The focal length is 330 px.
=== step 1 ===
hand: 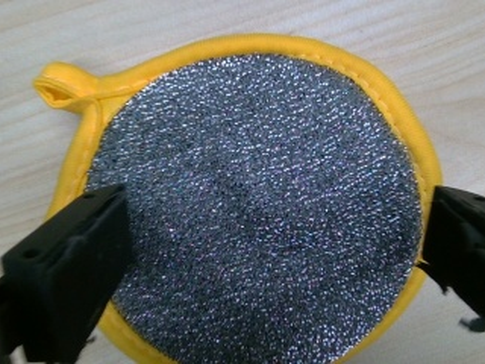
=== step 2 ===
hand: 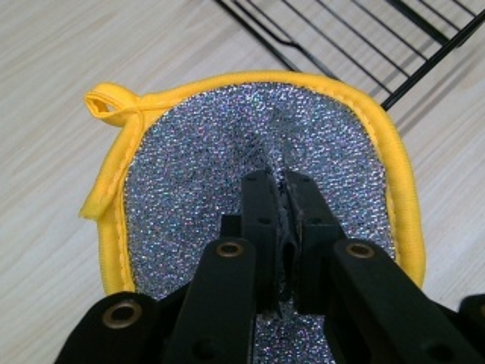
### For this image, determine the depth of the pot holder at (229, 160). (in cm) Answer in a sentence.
The range from the camera to the pot holder at (229, 160) is 14 cm.

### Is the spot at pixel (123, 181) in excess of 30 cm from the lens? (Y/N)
N

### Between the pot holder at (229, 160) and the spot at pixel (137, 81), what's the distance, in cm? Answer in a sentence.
The actual distance between the pot holder at (229, 160) and the spot at pixel (137, 81) is close to 17 cm.

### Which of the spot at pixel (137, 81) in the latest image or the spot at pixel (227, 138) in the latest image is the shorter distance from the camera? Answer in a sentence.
Looking at the spot at pixel (137, 81) in the latest image and the spot at pixel (227, 138) in the latest image, the camera sits closer to the spot at pixel (227, 138) in the latest image.

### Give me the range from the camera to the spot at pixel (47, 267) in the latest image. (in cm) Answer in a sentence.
The distance between the camera and the spot at pixel (47, 267) in the latest image comes out to 23 cm.

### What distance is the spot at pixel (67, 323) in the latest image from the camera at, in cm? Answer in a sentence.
Looking through the camera, the spot at pixel (67, 323) in the latest image is about 23 cm away.

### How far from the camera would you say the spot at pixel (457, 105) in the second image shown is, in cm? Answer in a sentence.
The spot at pixel (457, 105) in the second image shown has a depth from the camera of 25 cm.

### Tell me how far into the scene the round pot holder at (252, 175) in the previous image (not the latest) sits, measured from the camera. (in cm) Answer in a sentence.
Relative to the camera, the round pot holder at (252, 175) in the previous image (not the latest) sits at a depth of 10 cm.

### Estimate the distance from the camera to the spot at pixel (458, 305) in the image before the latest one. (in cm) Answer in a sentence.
The spot at pixel (458, 305) in the image before the latest one is at a depth of 13 cm.

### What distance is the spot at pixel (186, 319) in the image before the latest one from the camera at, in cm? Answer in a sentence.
The spot at pixel (186, 319) in the image before the latest one appears at a camera distance of 11 cm.

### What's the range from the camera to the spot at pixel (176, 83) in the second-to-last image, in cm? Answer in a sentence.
Relative to the camera, the spot at pixel (176, 83) in the second-to-last image sits at a depth of 10 cm.

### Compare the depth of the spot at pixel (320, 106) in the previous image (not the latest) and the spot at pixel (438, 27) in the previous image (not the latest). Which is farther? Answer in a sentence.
In terms of distance to the camera, between the spot at pixel (320, 106) in the previous image (not the latest) and the spot at pixel (438, 27) in the previous image (not the latest) the larger belongs to the spot at pixel (438, 27) in the previous image (not the latest).

